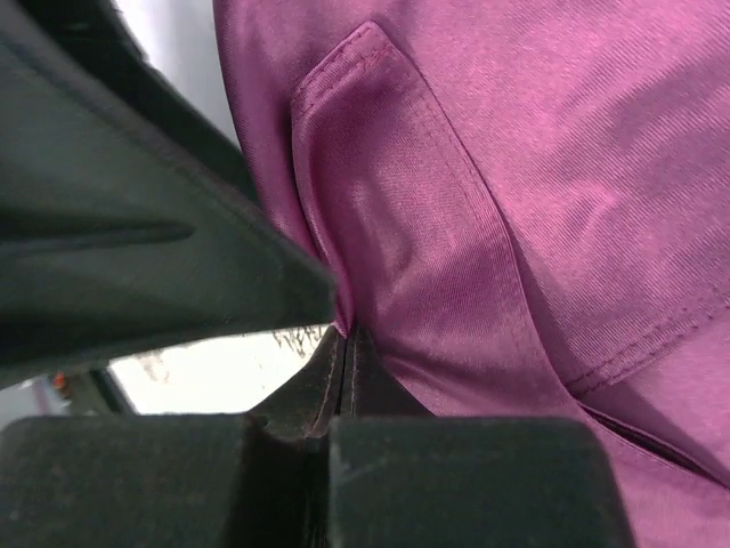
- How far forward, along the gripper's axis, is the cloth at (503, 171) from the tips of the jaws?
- 0.013 metres
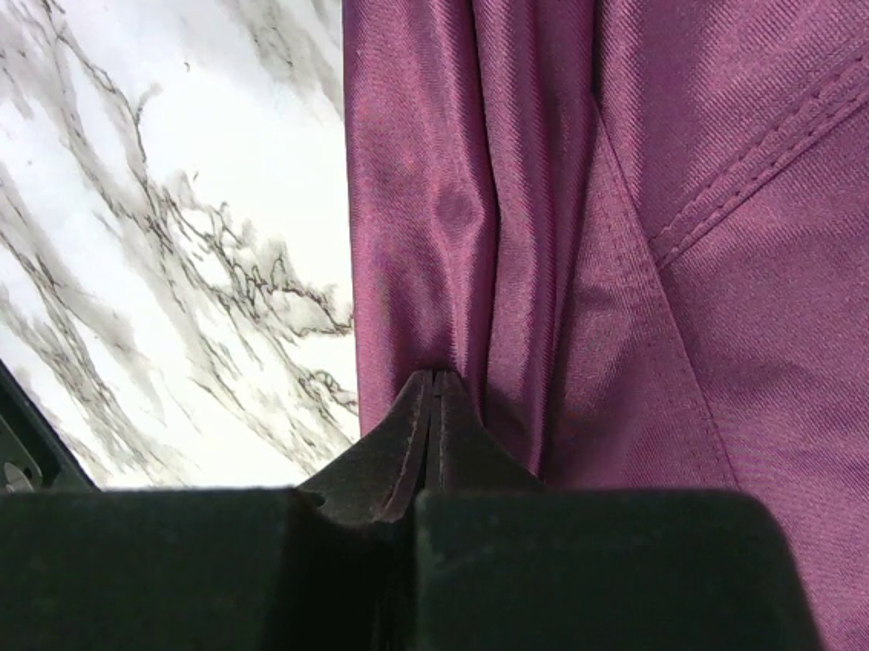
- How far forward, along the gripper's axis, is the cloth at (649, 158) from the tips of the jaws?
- 0.009 metres
